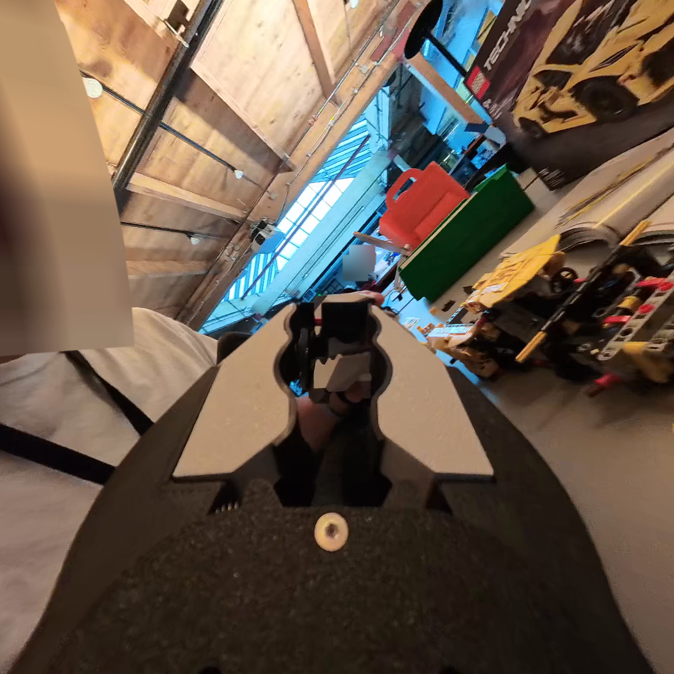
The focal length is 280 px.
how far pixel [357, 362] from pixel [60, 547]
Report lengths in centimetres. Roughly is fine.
25 centimetres
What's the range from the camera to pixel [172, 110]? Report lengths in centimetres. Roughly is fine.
288 centimetres
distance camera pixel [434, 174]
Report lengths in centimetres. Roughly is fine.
107 centimetres
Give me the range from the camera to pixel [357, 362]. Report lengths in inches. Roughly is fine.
7 inches
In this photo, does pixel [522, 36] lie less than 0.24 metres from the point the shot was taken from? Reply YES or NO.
NO
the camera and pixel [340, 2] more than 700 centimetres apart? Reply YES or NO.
NO
